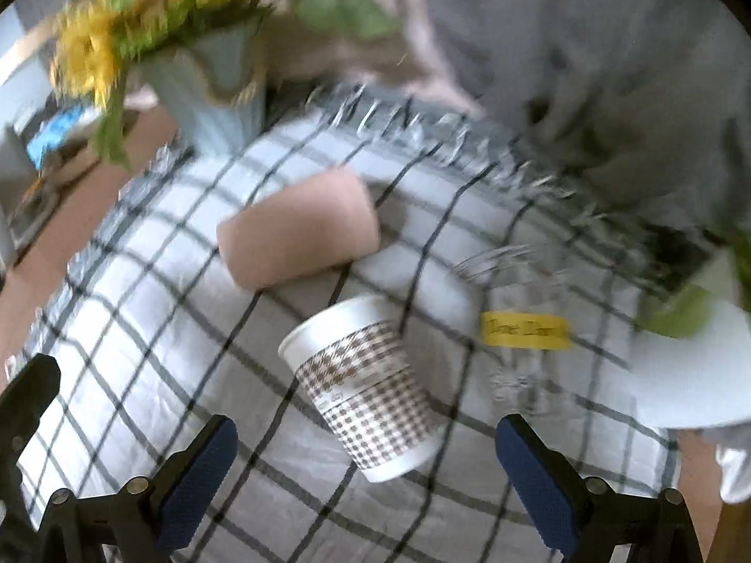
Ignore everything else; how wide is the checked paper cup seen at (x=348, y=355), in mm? 56mm or so.
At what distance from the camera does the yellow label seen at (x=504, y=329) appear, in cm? The camera is 18.0cm from the yellow label seen at (x=504, y=329).
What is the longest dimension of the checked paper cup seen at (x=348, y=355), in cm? I'd put the checked paper cup seen at (x=348, y=355) at 9.6cm.
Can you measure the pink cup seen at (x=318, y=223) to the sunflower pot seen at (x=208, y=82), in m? approx 0.196m
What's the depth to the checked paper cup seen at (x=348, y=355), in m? 0.164m from the camera.
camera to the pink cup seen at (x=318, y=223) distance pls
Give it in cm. Roughly 20.8cm.
